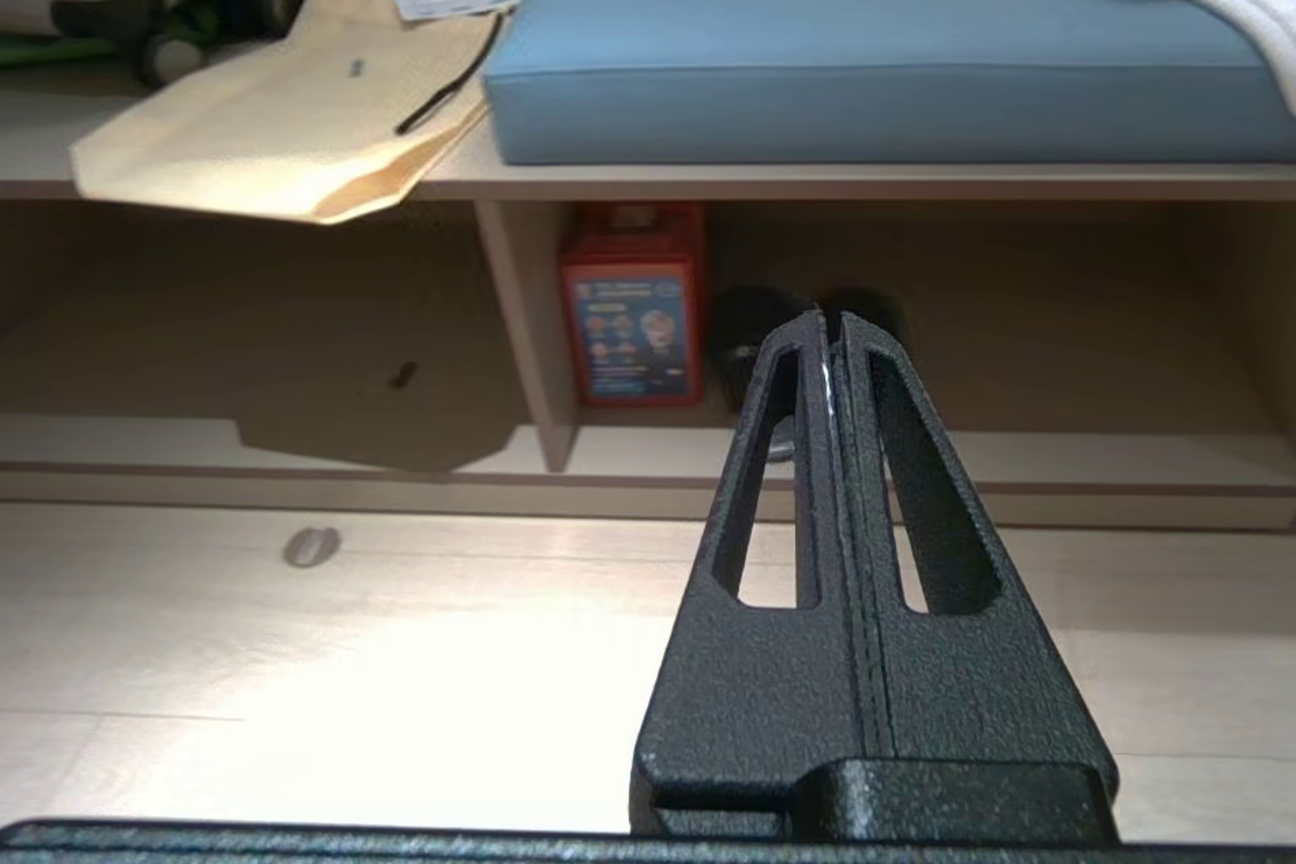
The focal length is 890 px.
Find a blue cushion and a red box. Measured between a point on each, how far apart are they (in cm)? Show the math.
Blue cushion: pixel (951, 47), depth ≈ 68.0 cm
Red box: pixel (636, 245), depth ≈ 93.0 cm
Gap across the image ≈ 29.6 cm
Depth gap = 93.0 - 68.0 = 25.0 cm
Straight-line distance = sqrt(gap across the image^2 + depth gap^2) = sqrt(29.6^2 + 25.0^2) = 38.7 cm
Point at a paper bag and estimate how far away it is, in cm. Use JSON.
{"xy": [261, 138], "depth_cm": 75.5}
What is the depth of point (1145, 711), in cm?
81.5
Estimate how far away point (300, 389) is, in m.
1.062
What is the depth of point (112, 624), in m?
0.912
